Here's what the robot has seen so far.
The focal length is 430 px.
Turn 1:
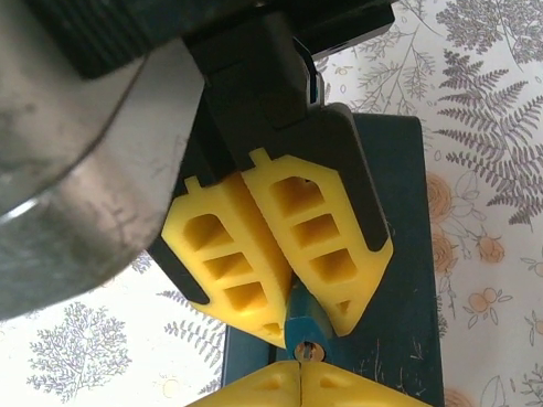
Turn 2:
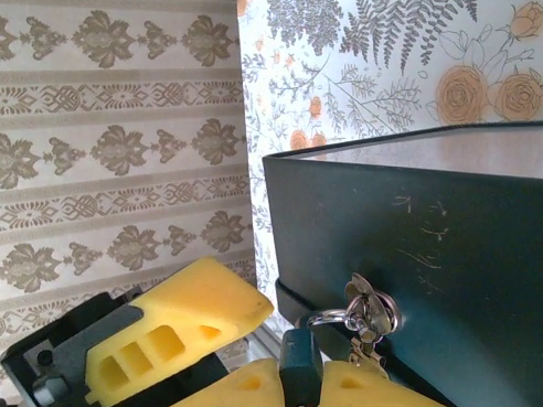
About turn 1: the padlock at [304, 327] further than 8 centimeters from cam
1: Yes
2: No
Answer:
1
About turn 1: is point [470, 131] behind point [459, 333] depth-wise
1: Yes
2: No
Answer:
1
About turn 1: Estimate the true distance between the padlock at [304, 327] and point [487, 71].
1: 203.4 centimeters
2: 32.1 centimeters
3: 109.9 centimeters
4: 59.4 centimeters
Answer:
2
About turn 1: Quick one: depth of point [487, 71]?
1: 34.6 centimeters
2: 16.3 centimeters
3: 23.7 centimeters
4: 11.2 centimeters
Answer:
1
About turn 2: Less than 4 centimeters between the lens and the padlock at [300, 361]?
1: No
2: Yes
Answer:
1
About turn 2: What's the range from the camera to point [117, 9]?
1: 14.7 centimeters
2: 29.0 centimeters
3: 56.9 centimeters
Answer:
3
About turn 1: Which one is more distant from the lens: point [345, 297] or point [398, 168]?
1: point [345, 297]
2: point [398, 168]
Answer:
2
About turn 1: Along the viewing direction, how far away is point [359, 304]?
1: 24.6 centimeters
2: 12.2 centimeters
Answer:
2
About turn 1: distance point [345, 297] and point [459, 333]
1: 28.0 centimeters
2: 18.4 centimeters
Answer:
2
